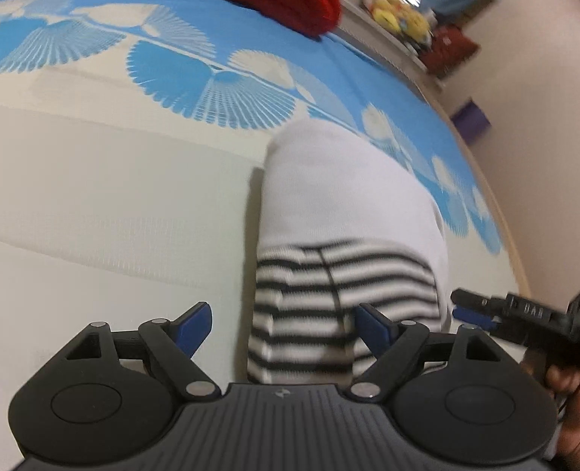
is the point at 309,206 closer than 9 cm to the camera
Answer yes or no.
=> no
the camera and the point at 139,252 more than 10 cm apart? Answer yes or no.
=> yes
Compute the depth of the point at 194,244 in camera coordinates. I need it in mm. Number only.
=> 208
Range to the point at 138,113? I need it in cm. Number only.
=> 24
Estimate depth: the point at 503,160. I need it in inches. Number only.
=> 46
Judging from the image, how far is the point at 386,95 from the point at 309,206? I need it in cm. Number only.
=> 80
